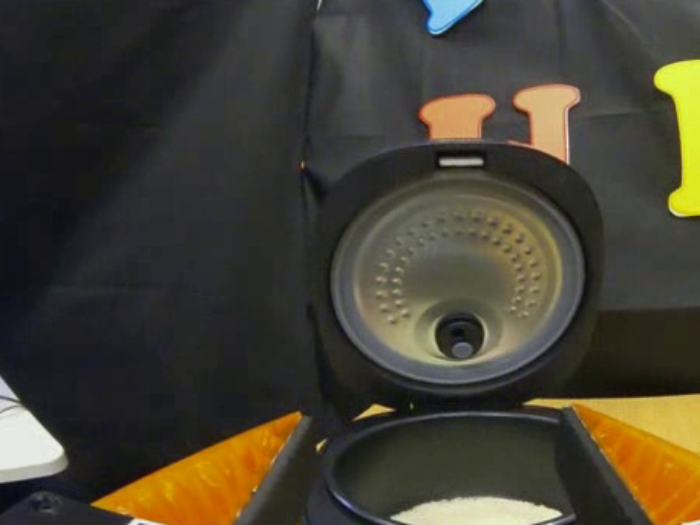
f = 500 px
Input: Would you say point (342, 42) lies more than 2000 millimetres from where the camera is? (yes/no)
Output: No.
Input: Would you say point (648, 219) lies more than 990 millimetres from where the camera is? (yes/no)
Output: No.
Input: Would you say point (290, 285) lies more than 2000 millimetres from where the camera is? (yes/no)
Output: No.
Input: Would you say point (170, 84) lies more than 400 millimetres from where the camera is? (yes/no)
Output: Yes.
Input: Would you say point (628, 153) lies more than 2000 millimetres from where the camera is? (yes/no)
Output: No.
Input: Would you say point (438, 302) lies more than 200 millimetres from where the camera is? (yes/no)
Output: Yes.
